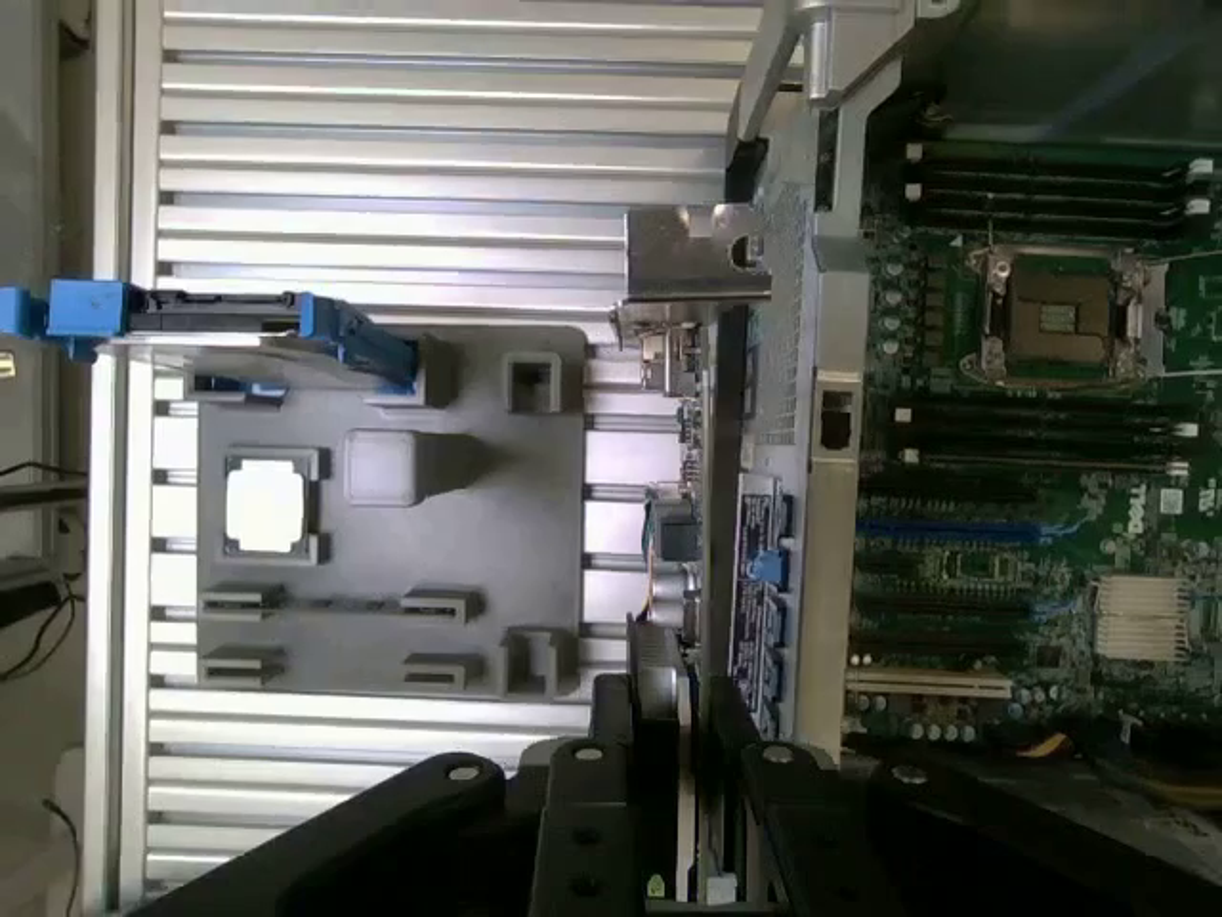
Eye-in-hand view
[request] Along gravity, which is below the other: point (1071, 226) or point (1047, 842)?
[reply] Point (1071, 226).
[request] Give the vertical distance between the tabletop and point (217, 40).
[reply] Approx. 0 centimeters.
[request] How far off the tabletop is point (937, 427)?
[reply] Approx. 2 centimeters.
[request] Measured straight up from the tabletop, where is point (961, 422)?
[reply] Approx. 2 centimeters.
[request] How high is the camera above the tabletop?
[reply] Approx. 42 centimeters.
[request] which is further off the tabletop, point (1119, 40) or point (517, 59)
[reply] Point (1119, 40).
